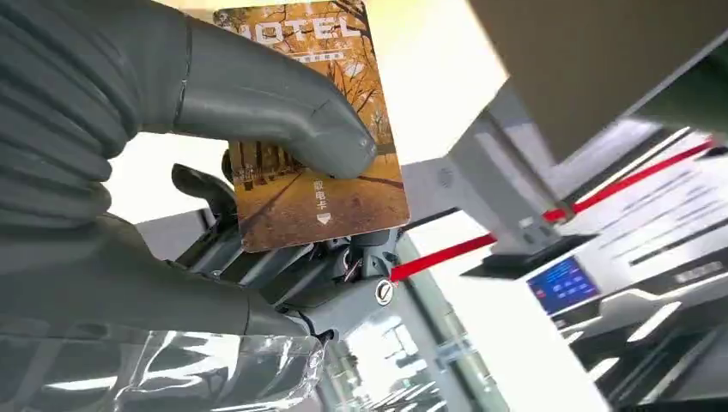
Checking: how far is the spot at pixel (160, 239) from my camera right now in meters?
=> 1.81 m.
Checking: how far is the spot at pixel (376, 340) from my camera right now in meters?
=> 3.63 m.
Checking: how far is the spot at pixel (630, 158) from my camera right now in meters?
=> 5.52 m.
